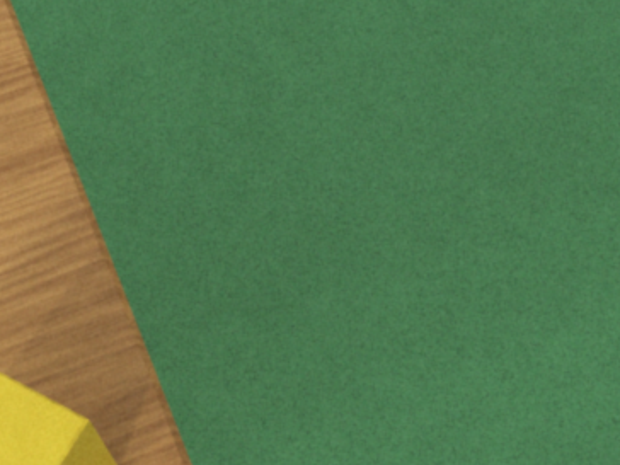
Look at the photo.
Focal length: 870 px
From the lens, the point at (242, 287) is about 112.1 cm away.
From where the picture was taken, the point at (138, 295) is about 111.0 cm away.
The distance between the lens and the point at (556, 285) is 113.7 cm.
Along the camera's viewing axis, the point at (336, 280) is 113.0 cm out.
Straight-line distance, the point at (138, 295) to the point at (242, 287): 13.4 cm.
